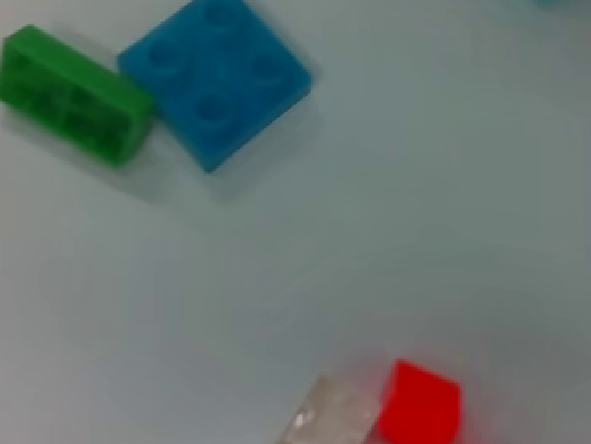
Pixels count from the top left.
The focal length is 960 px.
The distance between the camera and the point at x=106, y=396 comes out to 20.7 centimeters.
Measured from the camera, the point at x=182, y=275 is 21.5 centimeters away.
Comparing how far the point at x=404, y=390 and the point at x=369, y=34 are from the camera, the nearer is the point at x=404, y=390.
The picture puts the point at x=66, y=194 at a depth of 21.8 centimeters.
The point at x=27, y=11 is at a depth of 22.8 centimeters.
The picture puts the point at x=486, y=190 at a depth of 22.6 centimeters.
